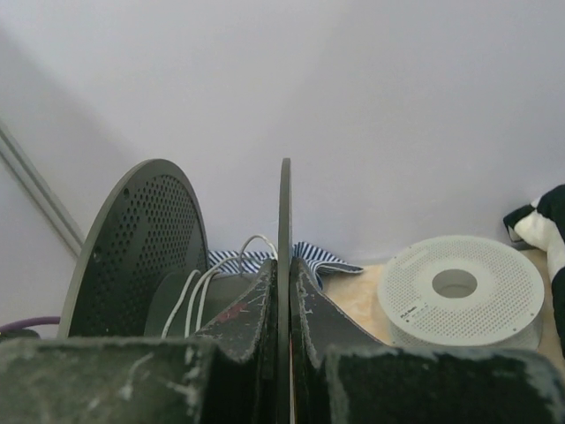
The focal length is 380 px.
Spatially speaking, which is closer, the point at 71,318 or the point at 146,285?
the point at 71,318

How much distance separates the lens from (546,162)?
545 mm

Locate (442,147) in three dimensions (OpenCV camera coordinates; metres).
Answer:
(0.244, -0.097, 0.569)

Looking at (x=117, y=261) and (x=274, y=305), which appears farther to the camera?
(x=117, y=261)

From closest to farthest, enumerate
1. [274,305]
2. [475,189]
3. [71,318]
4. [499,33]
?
[274,305], [71,318], [499,33], [475,189]

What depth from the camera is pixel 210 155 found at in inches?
26.28

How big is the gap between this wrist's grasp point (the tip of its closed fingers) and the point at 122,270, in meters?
0.069

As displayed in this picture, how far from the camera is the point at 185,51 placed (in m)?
0.581

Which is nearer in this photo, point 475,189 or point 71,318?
point 71,318

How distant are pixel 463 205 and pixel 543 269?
0.482ft

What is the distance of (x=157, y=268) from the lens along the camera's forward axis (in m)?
0.191

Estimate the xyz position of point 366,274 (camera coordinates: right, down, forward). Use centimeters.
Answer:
(14.5, 10.7, 64.9)

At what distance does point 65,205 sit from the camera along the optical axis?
31.75 inches

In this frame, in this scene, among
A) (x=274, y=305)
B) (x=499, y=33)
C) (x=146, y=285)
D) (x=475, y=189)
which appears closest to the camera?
(x=274, y=305)

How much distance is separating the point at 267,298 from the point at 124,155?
0.680 metres

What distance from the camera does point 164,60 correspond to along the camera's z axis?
1.955 feet

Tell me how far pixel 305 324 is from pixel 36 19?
28.56 inches

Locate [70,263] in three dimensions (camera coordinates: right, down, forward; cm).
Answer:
(-45.6, 11.1, 83.5)

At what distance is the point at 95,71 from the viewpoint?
24.77 inches

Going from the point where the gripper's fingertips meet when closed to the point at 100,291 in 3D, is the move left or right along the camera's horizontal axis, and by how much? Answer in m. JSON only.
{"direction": "left", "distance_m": 0.070}

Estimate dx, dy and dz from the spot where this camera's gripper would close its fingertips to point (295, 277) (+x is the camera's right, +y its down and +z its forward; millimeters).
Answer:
(2, -1, -28)

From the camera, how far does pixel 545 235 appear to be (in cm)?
51.1

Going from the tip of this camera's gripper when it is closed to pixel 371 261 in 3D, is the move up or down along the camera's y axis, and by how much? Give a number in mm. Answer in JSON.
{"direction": "down", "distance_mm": 69}

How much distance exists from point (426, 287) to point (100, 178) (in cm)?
62.0

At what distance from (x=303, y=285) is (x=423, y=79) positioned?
0.500 metres

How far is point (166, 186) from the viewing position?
0.199 metres

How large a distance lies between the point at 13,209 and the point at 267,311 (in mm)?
816
